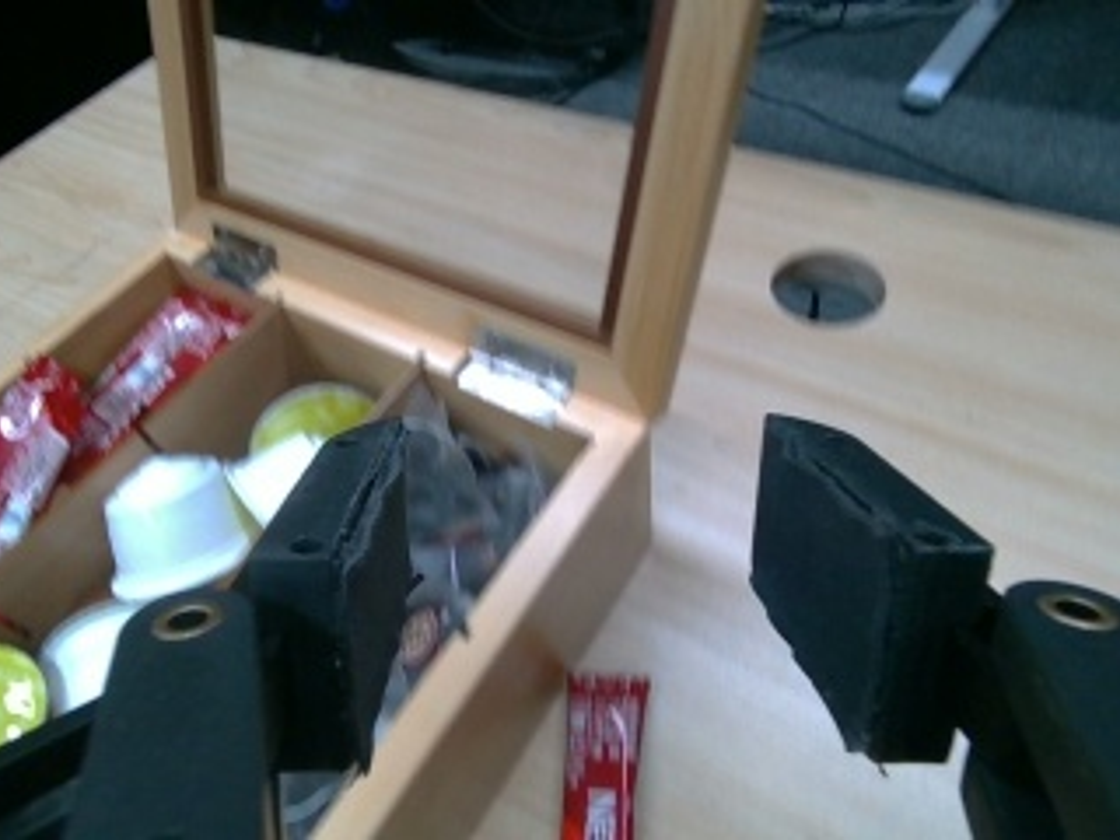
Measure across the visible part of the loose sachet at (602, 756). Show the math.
Actual size ≈ 2.2 cm
Edge pixels: (564, 755), (638, 758)
Size in the image = √((638 - 564)² + (758 - 755)²) = 74 px
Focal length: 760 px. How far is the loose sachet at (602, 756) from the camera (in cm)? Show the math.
Depth = focal length × actual size / size in the image = 760 × 2.2 / 74 = 22.6 cm
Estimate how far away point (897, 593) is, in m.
0.069
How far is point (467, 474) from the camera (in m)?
0.237
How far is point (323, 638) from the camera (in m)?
0.071
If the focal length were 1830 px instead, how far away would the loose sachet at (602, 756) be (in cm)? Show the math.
Depth = focal length × actual size / size in the image = 1830 × 2.2 / 74 = 54.4 cm
